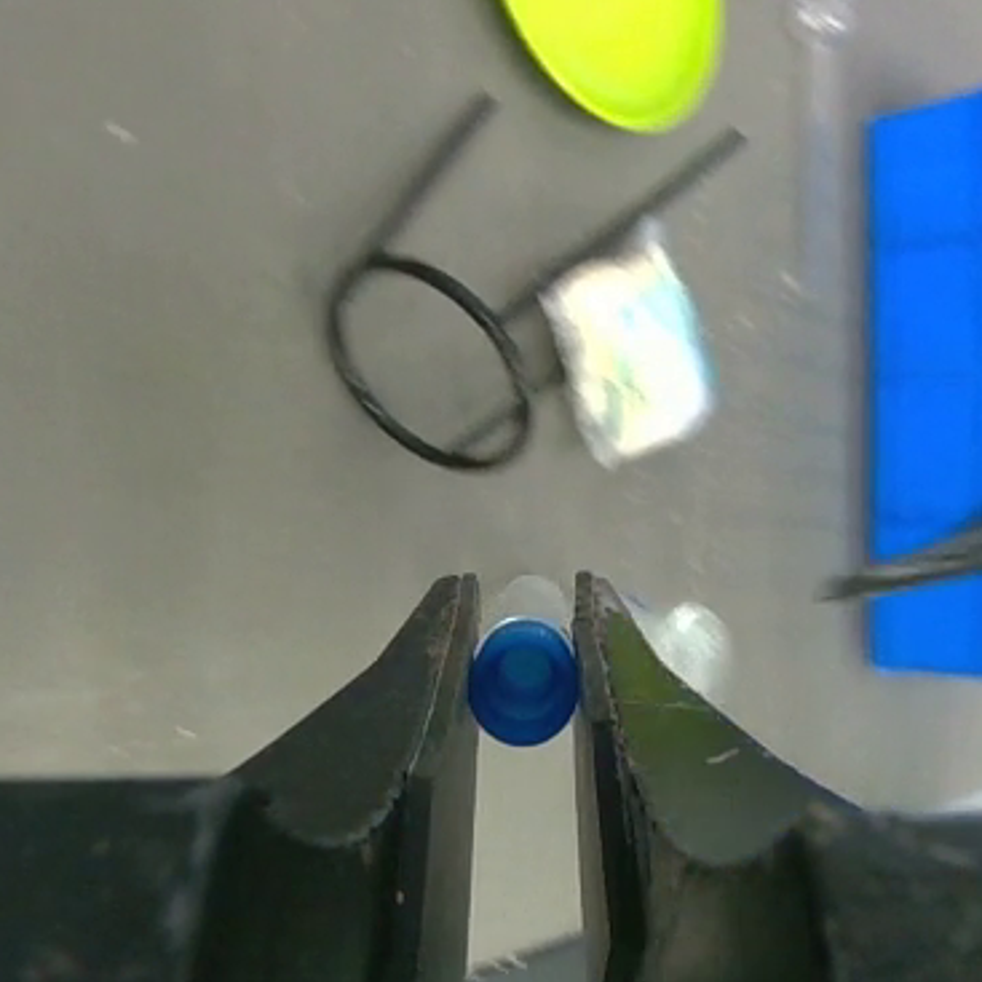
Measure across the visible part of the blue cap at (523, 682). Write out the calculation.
Real size ≈ 1.4 cm
Edges: (523, 622), (523, 745)
Size in the image = 745 - 622 = 123 px
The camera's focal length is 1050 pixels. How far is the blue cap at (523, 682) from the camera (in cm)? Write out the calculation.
Distance = focal length * real size / size in the image = 1050 * 1.4 / 123 = 12.0 cm
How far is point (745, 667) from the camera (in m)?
0.530
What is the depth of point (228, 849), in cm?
3.9
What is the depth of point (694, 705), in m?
0.096
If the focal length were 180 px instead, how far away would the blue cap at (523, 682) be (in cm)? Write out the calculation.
Distance = focal length * real size / size in the image = 180 * 1.4 / 123 = 2.0 cm
